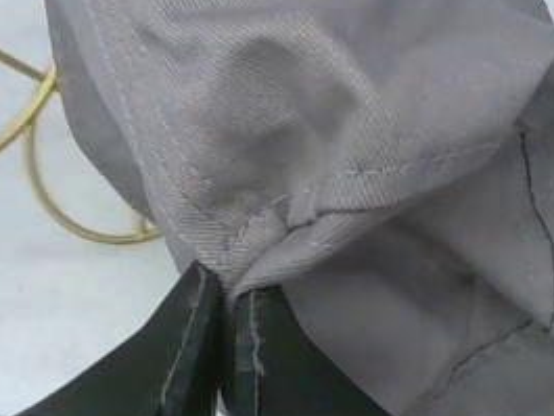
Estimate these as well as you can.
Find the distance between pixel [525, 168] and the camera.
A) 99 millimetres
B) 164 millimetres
B) 164 millimetres

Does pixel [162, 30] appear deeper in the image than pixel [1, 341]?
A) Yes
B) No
B) No

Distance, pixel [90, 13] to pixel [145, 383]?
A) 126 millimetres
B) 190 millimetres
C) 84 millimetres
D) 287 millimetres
C) 84 millimetres

